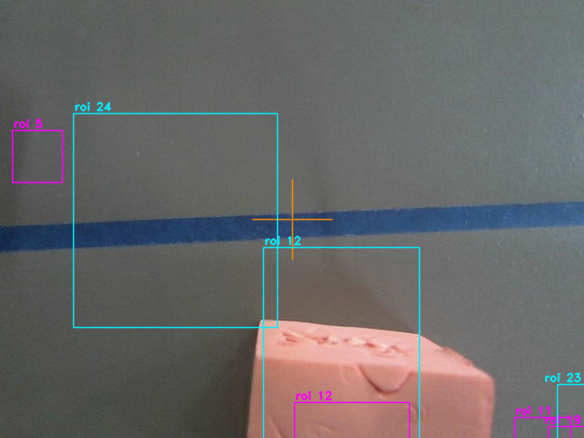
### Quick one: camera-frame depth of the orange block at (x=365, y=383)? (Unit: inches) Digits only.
4.5

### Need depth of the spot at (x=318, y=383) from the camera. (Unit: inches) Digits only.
4.5

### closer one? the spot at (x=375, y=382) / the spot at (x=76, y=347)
spot at (x=375, y=382)

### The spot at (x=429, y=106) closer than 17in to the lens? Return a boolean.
True

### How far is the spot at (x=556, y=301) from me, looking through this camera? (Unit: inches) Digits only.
6.8

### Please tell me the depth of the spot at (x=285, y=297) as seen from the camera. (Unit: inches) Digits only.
6.6

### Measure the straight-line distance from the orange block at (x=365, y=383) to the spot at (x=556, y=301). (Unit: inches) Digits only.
4.2

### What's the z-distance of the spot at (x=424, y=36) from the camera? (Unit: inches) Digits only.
7.0

